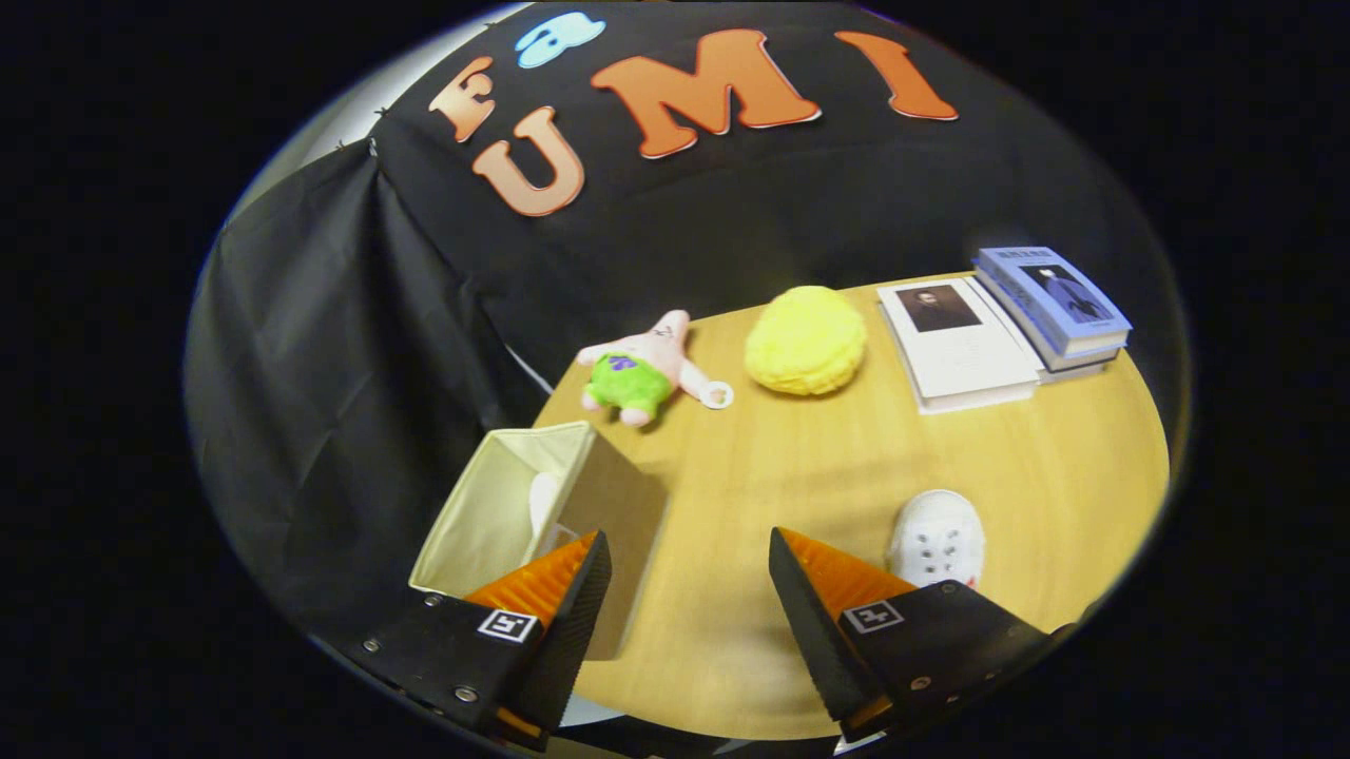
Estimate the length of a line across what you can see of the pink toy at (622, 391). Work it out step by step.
Real size ≈ 18.1 cm
Opposite edges: (585, 407), (690, 362)
Size in pixels = √((690 - 585)² + (407 - 362)²) = 114 px
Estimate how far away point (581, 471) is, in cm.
27.9
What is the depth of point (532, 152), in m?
0.543
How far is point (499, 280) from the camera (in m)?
0.852
